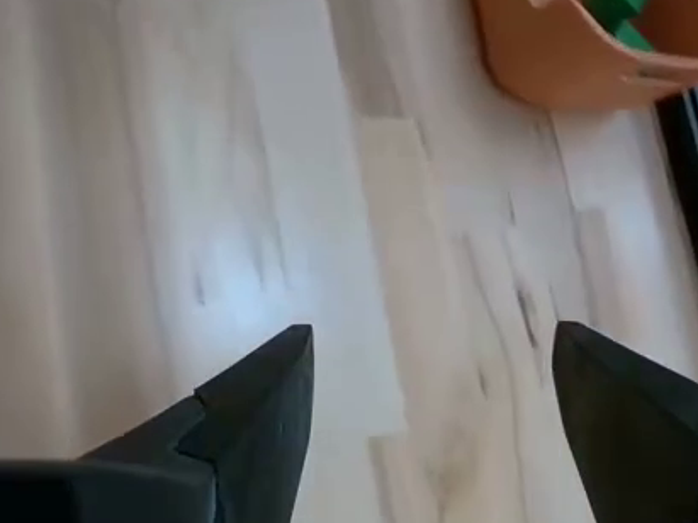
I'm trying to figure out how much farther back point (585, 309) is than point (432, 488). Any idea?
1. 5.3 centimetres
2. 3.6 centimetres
1
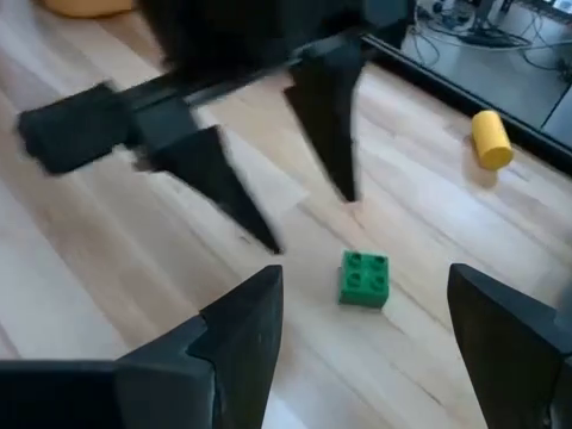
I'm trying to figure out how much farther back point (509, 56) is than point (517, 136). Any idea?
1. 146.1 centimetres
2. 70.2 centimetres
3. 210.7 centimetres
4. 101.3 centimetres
3
